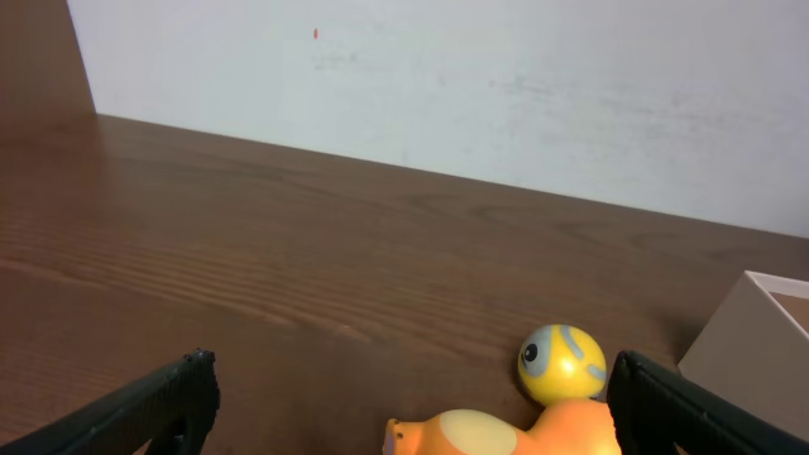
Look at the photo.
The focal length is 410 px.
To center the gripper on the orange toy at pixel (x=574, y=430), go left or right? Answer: right
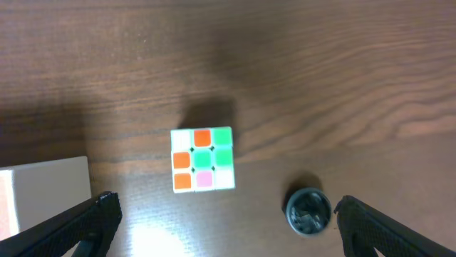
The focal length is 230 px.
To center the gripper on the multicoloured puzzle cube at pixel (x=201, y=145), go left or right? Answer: left
